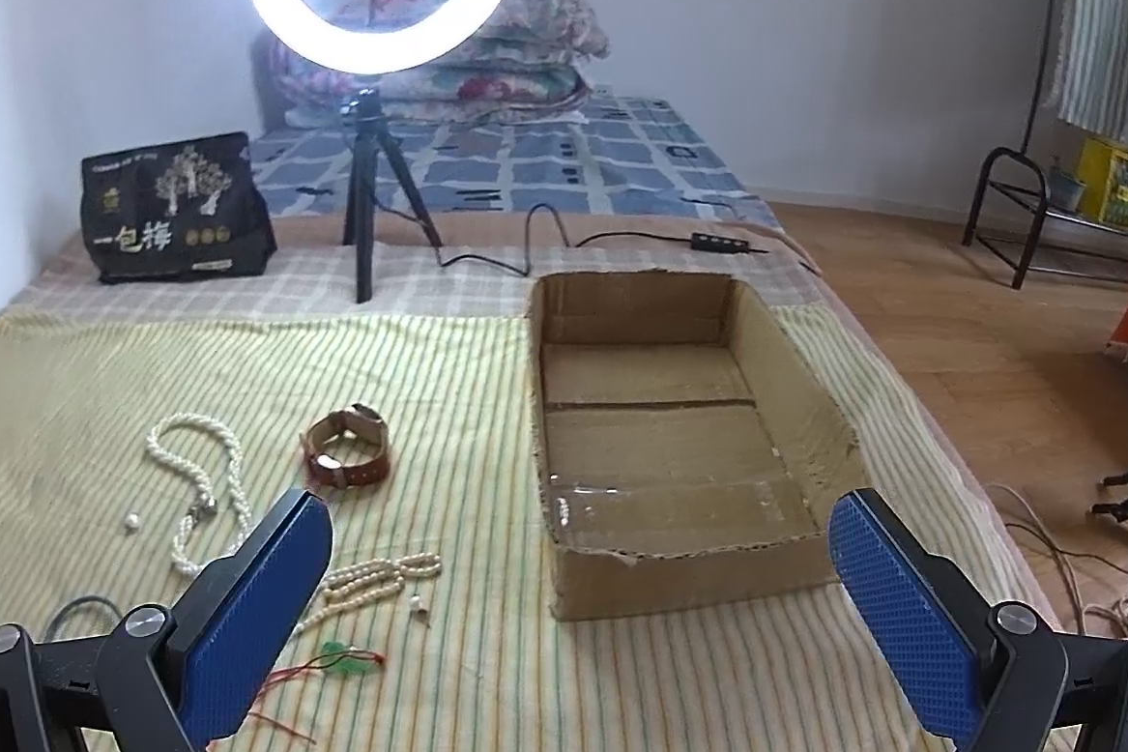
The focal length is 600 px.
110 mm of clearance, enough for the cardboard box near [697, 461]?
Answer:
no
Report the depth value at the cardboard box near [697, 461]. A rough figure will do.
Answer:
370 mm
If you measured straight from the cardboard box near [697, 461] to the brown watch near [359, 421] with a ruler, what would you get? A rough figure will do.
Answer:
222 mm
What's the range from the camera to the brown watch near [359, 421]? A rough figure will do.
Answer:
370 mm
